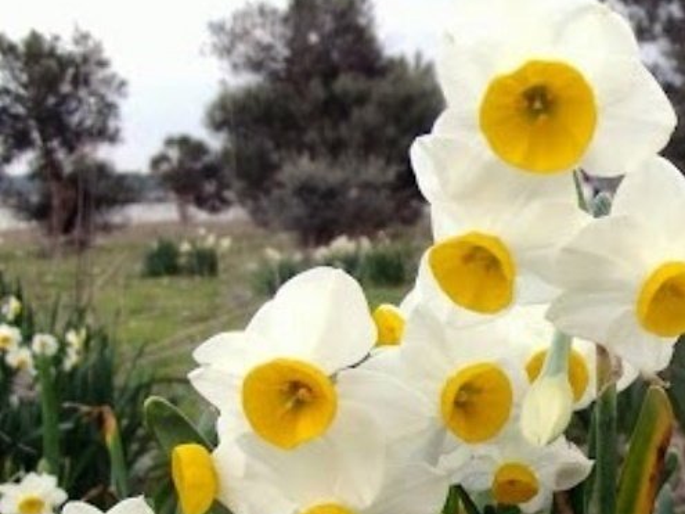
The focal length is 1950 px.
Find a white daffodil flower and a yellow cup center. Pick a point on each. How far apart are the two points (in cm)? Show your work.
White daffodil flower: at (547, 75), depth ≈ 31.4 cm
Yellow cup center: at (539, 117), depth ≈ 31.7 cm
Difference across the image ≈ 0.6 cm
Depth difference = 31.7 − 31.4 = 0.3 cm
Distance = √(difference across the image² + depth difference²) = √(0.6² + 0.3²) = 0.7 cm
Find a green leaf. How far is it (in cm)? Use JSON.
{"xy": [641, 481], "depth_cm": 38.8}
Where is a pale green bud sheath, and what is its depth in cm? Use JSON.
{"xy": [550, 395], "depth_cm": 33.4}
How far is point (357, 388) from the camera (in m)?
0.328
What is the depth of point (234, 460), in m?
0.334
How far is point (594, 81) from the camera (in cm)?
32.3
